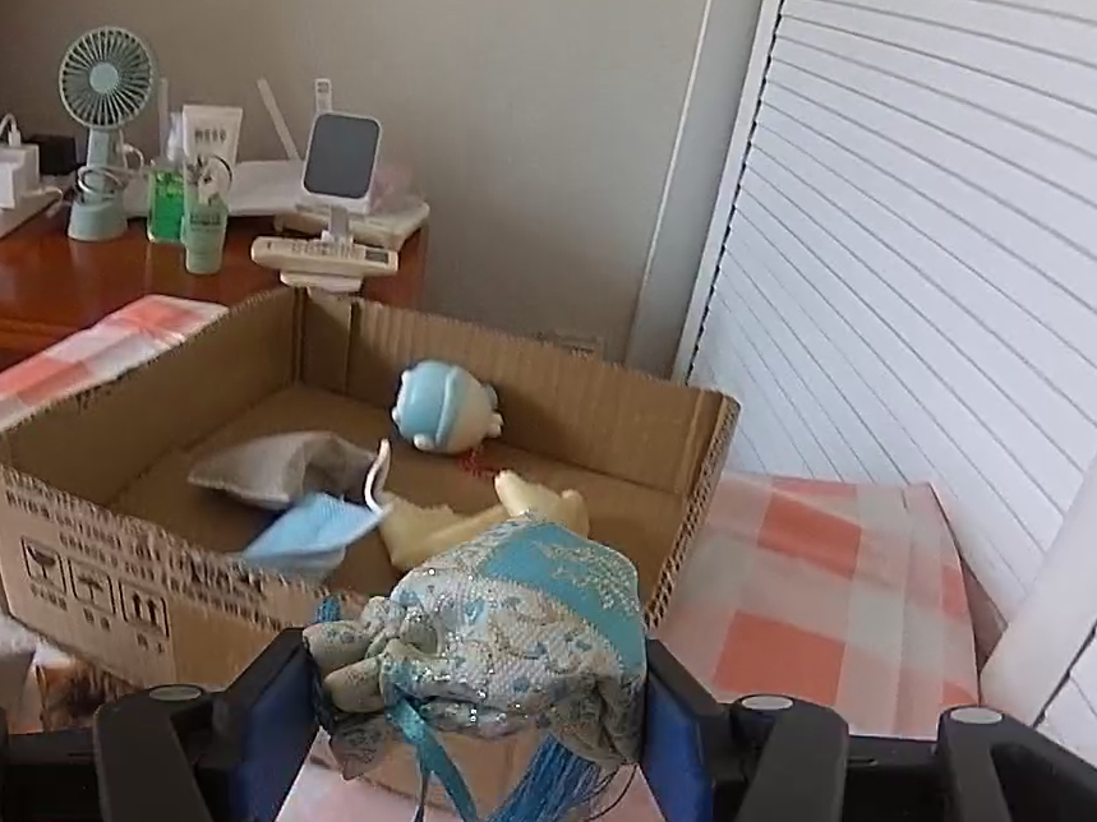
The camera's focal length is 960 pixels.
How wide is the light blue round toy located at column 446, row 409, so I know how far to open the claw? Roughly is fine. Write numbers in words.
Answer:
Fifty-three millimetres.
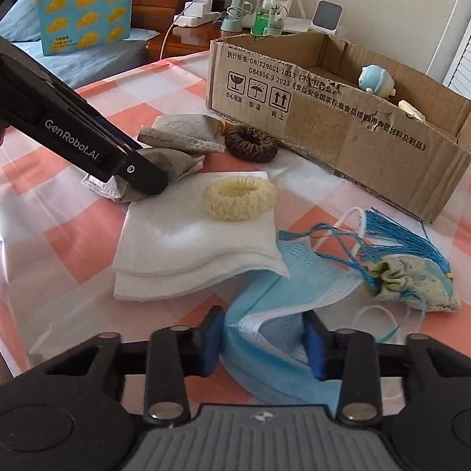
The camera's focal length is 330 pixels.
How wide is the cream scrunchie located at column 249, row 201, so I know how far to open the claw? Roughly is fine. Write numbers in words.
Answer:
Forty-five millimetres.
